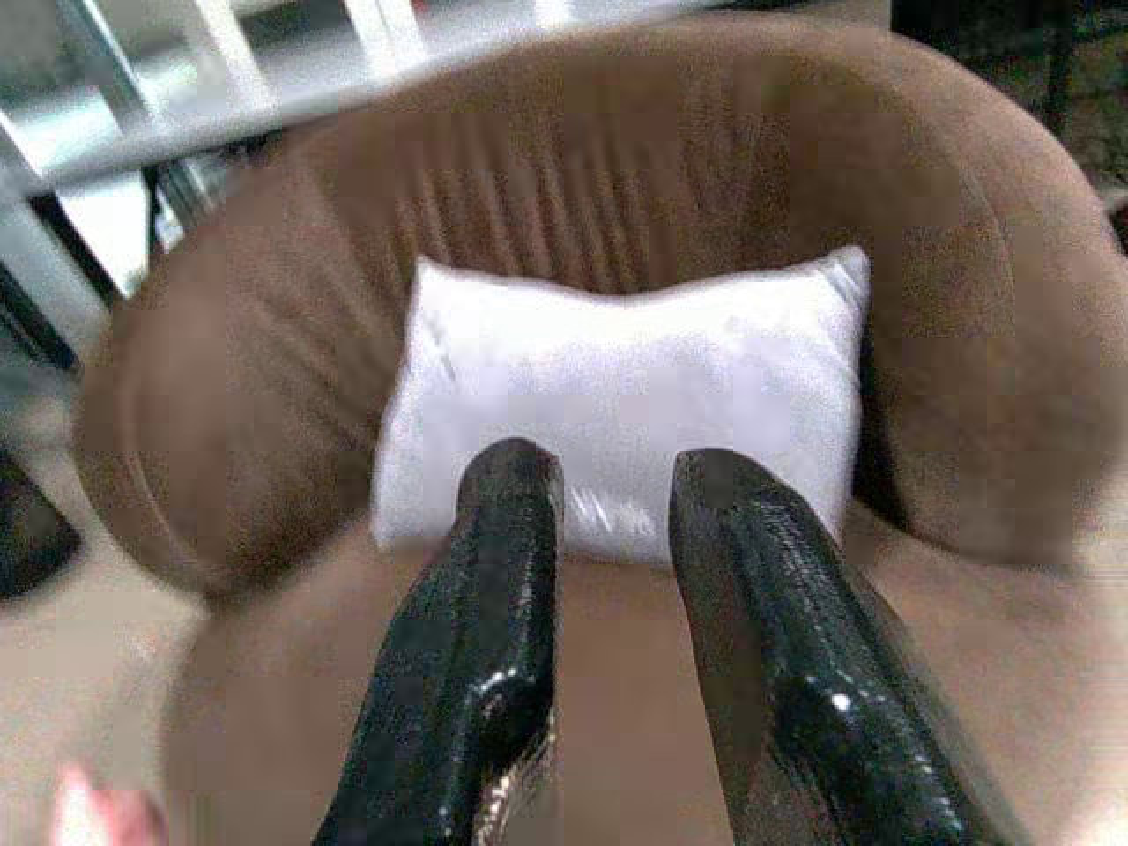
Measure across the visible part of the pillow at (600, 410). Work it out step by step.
True span ≈ 38.5 cm
Edge pixels: (386, 416), (859, 403)
Span in the image = √((859 - 386)² + (416 - 403)²) = 473 px
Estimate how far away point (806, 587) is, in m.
0.06
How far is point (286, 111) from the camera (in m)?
0.85
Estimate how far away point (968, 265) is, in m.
0.46
